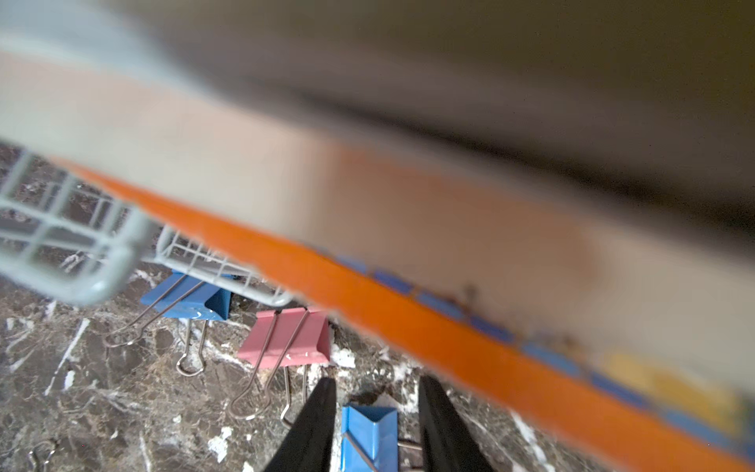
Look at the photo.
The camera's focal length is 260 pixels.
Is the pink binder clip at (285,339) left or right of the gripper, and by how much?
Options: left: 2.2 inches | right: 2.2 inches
left: 2.2 inches
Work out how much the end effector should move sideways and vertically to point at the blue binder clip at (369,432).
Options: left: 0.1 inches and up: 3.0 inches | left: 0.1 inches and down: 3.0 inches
left: 0.1 inches and down: 3.0 inches
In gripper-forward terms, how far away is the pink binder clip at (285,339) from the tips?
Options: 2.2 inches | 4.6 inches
2.2 inches
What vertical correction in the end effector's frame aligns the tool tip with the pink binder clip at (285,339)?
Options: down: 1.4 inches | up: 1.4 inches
down: 1.4 inches
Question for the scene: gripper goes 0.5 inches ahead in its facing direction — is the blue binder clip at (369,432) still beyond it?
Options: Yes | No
Yes
